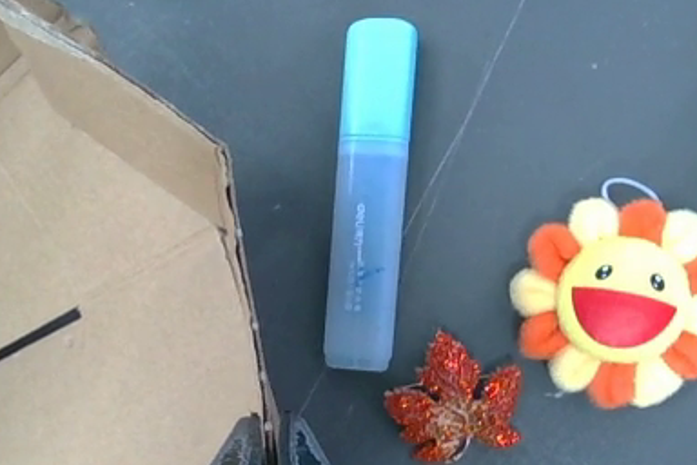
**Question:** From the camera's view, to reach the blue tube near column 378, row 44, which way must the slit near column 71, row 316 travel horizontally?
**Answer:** Right

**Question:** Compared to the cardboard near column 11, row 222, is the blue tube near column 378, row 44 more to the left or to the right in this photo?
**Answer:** Right

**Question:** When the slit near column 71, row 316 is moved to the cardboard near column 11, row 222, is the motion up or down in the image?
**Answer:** Up

